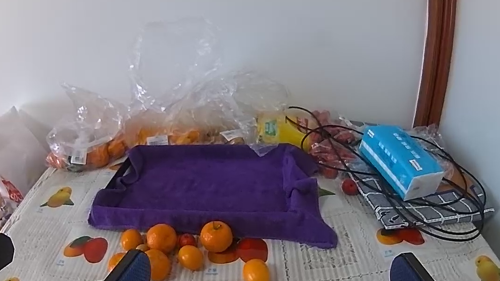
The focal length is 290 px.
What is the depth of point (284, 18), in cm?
57.5
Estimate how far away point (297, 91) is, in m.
0.671
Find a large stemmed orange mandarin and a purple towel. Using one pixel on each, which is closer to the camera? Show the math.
Large stemmed orange mandarin: at (216, 236), depth ≈ 36.9 cm
Purple towel: at (182, 187), depth ≈ 50.3 cm
Comparison: 36.9 < 50.3
Closer to the camera: large stemmed orange mandarin
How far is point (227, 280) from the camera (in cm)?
34.6
